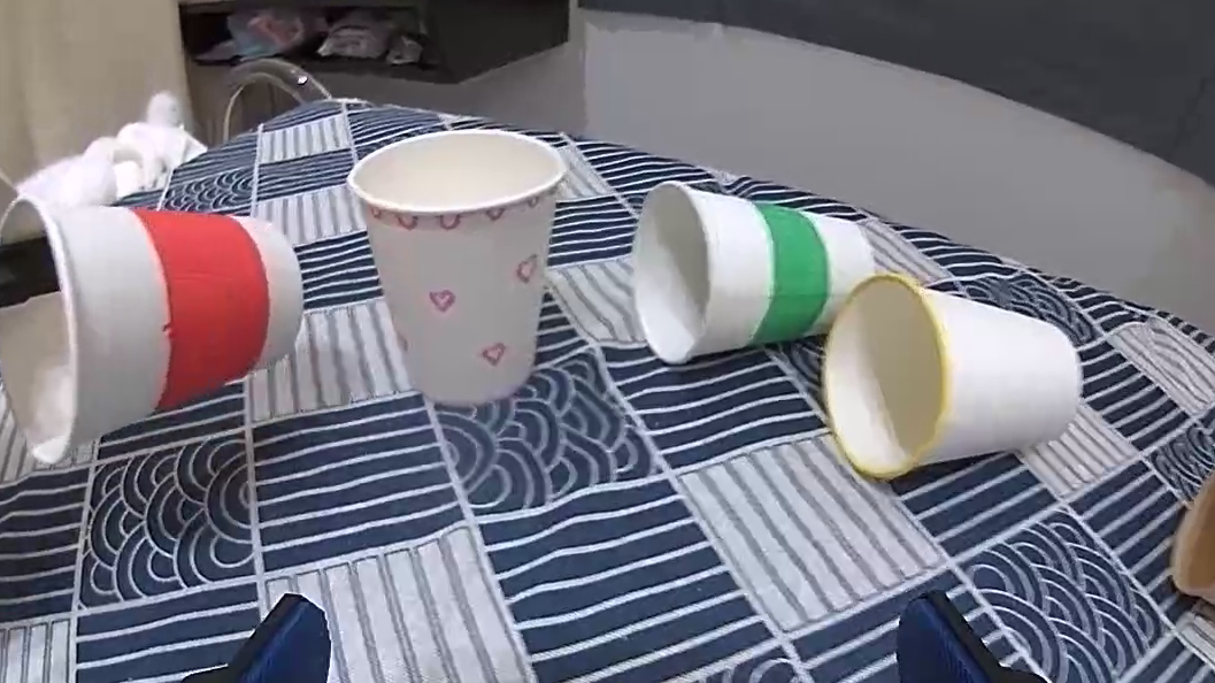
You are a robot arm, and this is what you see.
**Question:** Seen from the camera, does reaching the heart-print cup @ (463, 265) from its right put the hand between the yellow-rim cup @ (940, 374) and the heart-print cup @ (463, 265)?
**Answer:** yes

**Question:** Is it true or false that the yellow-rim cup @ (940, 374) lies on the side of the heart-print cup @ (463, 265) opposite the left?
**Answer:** true

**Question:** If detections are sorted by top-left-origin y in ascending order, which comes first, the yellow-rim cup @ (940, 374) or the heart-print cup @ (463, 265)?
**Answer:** the heart-print cup

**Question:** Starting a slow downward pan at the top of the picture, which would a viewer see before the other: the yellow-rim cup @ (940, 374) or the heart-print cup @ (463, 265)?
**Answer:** the heart-print cup

